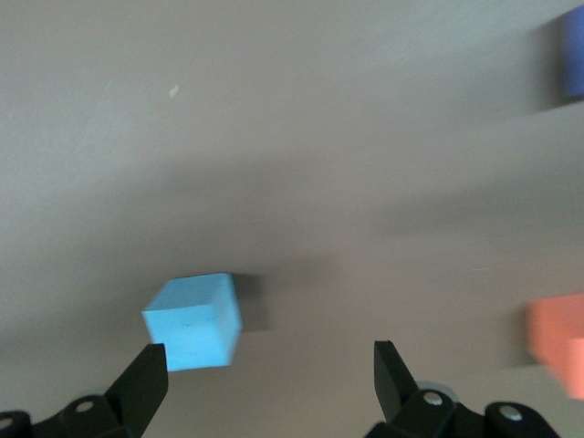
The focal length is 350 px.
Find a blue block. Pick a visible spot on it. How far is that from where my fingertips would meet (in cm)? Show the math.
Where the fingertips would meet: at (271, 349), depth ≈ 16.4 cm
Blue block: at (192, 317), depth ≈ 27.4 cm
Ahead = object depth − fingertip depth = 27.4 − 16.4 = 11.0 cm
Right of the fingertips ≈ -6.9 cm
Down from the fingertips ≈ 1.5 cm
Total distance = √(ahead² + right² + down²) = √(11.0² + (-6.9)² + 1.5²) = 13.1 cm
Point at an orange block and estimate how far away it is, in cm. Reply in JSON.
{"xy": [557, 317], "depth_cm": 30.8}
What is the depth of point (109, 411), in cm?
10.3
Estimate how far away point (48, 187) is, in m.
0.323
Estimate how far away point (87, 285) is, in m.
0.353
